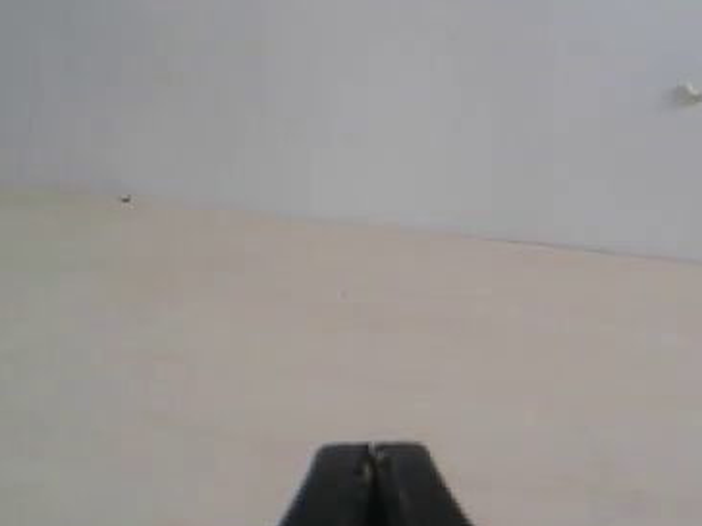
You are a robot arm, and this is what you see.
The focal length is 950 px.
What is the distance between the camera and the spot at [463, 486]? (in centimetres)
45.3
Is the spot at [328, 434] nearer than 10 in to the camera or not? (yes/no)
no
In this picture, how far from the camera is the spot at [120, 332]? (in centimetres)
56.1
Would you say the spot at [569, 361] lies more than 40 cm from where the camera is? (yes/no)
yes
